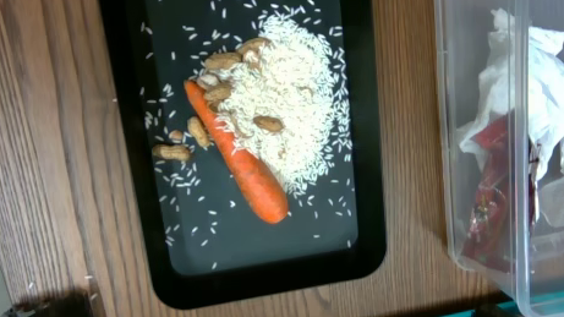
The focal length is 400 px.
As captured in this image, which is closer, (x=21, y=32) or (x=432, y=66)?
(x=21, y=32)

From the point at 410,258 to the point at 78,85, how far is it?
31.7 cm

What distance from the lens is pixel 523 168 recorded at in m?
0.257

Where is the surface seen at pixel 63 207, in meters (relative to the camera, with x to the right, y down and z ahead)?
(-0.172, 0.038, 0.308)

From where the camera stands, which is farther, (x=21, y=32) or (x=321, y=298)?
(x=321, y=298)

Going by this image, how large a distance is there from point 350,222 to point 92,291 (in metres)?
0.226

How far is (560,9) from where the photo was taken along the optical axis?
351 mm

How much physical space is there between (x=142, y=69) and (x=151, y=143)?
57 mm

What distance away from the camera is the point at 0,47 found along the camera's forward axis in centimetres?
28.7

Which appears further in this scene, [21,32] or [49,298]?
[49,298]

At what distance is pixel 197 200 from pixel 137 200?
0.152 ft

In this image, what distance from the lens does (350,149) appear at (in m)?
0.341

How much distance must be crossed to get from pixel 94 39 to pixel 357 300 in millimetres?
311

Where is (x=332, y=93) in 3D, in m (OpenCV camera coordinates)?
(0.041, -0.053, 0.330)

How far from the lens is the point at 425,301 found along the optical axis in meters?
0.376

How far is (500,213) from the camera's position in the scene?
297 mm

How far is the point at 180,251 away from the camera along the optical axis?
0.328 m

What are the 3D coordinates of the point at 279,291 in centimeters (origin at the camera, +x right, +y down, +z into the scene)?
(-0.2, 11.5, 33.8)

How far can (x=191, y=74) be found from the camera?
0.308 metres

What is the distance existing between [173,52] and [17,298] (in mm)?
232

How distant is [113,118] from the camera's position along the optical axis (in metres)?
0.306
